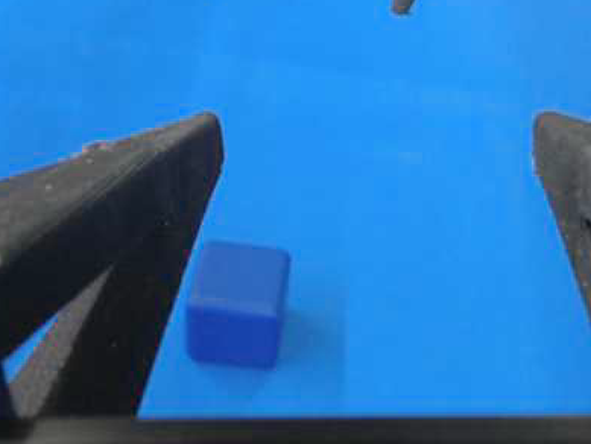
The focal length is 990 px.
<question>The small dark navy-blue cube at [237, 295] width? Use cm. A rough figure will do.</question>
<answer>4</answer>
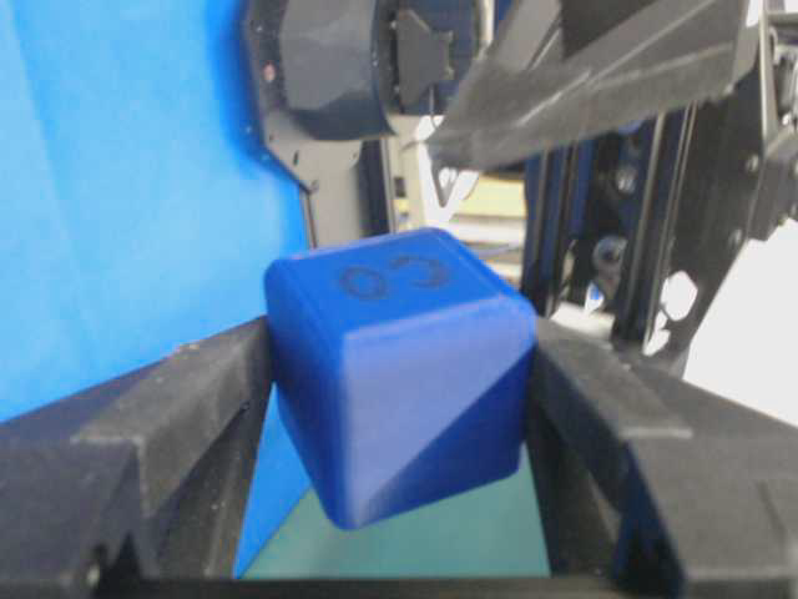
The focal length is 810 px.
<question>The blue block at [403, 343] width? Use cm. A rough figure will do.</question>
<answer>5</answer>
